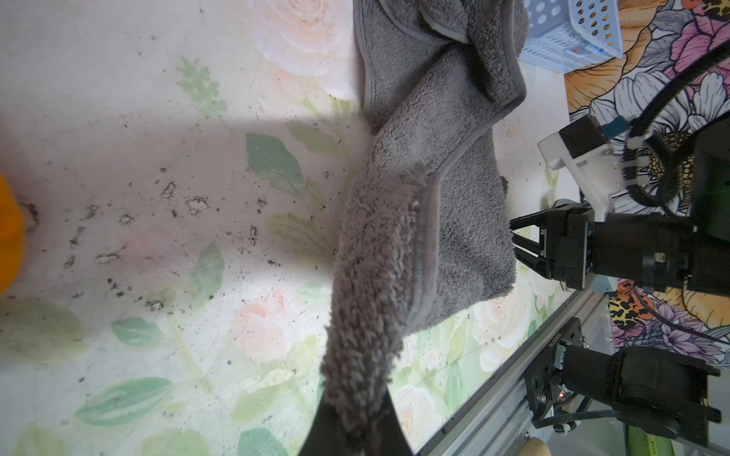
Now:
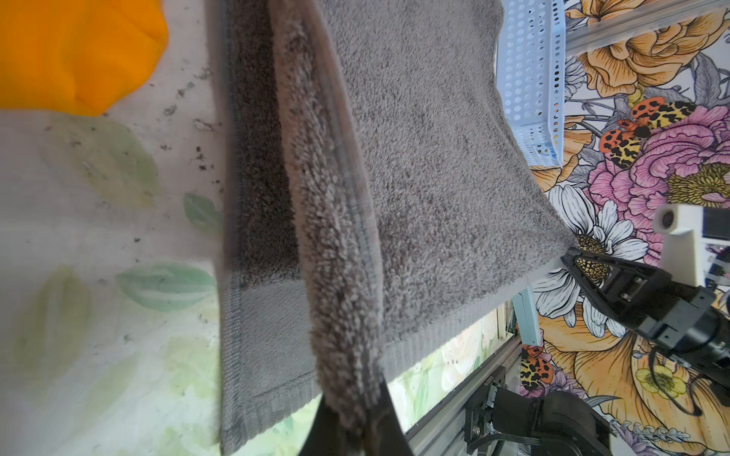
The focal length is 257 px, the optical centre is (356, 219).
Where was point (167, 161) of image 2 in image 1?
[82, 304]
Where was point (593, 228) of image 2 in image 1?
[688, 119]
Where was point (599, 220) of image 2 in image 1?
[696, 106]
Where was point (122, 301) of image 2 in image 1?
[85, 429]
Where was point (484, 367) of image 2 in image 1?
[546, 328]
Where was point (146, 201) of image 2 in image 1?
[76, 345]
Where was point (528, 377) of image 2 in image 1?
[621, 316]
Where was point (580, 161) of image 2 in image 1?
[654, 34]
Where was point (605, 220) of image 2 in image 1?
[705, 104]
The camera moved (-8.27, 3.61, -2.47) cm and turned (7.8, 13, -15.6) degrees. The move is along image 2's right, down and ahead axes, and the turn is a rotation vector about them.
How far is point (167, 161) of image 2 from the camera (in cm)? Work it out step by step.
Same point in image 1: (82, 304)
Lens distortion: small
Without the rotation = (82, 304) rotated by (-7.8, -13, 15.6) degrees = (-133, 263)
Parallax in x = -133 - 167 = -300 px
Pixels from centre = -133 - 356 = -489 px
Depth = (focal length * move right - pixels from centre * move ahead) / parallax = (257 * (-8.27) - (-489) * (-2.47)) / (-300) = (-2125.39 - 1207.83) / (-300) = -3333.22 / (-300) = 11.1 cm
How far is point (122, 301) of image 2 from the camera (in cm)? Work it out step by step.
Same point in image 1: (85, 429)
Lens distortion: small, but non-square pixels can throw off triangulation
Depth by eye ~ 10.2 cm
